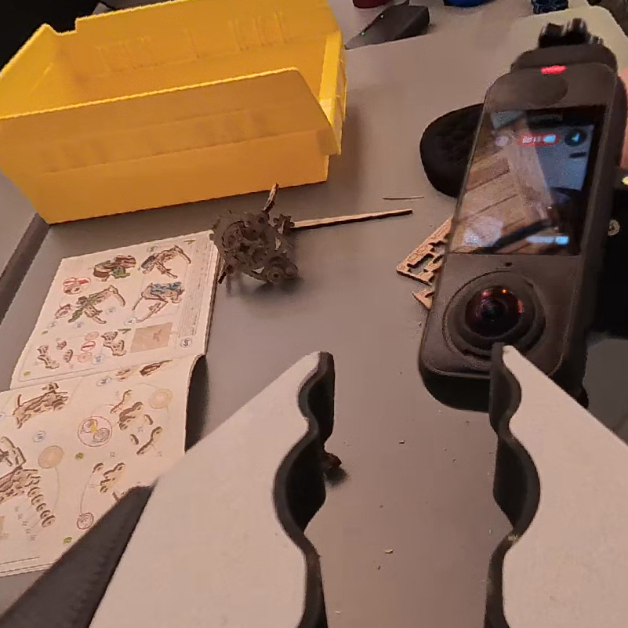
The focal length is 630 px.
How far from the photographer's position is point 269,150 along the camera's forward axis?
572 mm

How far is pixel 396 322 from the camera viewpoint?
0.43m

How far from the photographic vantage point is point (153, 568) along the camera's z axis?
81 millimetres

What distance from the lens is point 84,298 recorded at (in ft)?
1.79

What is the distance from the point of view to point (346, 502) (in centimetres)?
33.6

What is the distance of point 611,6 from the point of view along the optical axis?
7.364 feet

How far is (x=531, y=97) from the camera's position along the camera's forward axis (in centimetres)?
19.9

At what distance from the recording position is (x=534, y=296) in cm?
16.0
